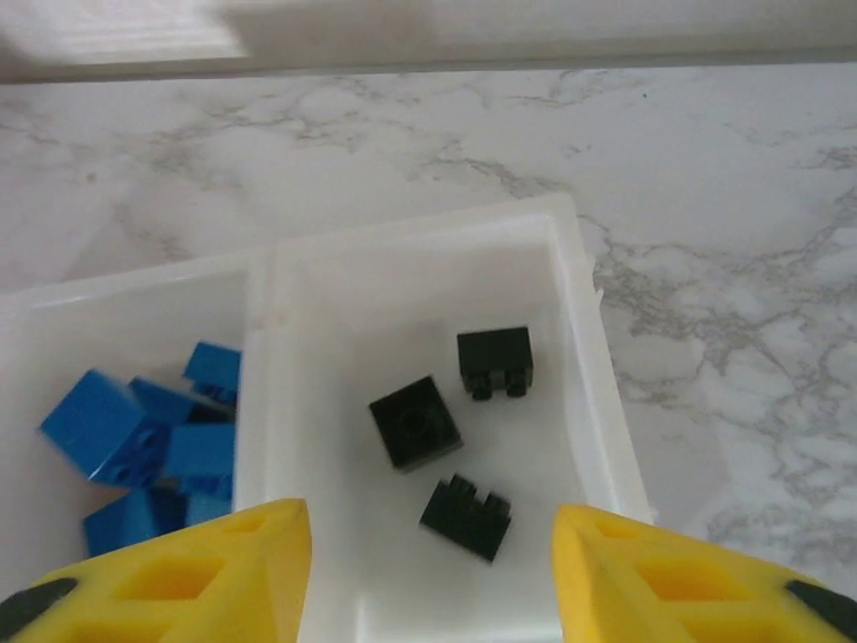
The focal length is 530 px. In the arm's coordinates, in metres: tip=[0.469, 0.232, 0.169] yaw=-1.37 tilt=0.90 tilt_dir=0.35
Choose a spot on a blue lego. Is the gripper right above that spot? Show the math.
Blue lego: at (99, 425)
Where the gripper would land: (489, 558)
Offset right in the image ≈ -0.153 m
Offset up in the image ≈ 0.047 m
Image right, in the arm's axes = (cos(yaw), sin(yaw)) = (cos(-1.37), sin(-1.37)) = (0.199, -0.980)
Image up, in the arm's axes = (-sin(yaw), cos(yaw)) = (0.980, 0.199)
Move = offset right * image right + offset up * image up = -0.153 * (0.199, -0.980) + 0.047 * (0.980, 0.199) = (0.016, 0.159) m
Goal = tip + move = (0.469, 0.232) + (0.016, 0.159) = (0.485, 0.391) m
Length of the move = sqrt(0.016^2 + 0.159^2) = 0.160 m
Lined up (within 0.02 m)? 0.160 >= 0.02, so no
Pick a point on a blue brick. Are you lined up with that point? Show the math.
Blue brick: at (174, 407)
Where the gripper would land: (489, 558)
Offset right in the image ≈ -0.141 m
Offset up in the image ≈ 0.063 m
Image right, in the arm's axes = (cos(yaw), sin(yaw)) = (cos(-1.37), sin(-1.37)) = (0.199, -0.980)
Image up, in the arm's axes = (-sin(yaw), cos(yaw)) = (0.980, 0.199)
Move = offset right * image right + offset up * image up = -0.141 * (0.199, -0.980) + 0.063 * (0.980, 0.199) = (0.034, 0.151) m
Goal = tip + move = (0.469, 0.232) + (0.034, 0.151) = (0.503, 0.383) m
Length of the move = sqrt(0.034^2 + 0.151^2) = 0.155 m
Lined up (within 0.02 m)? 0.155 >= 0.02, so no
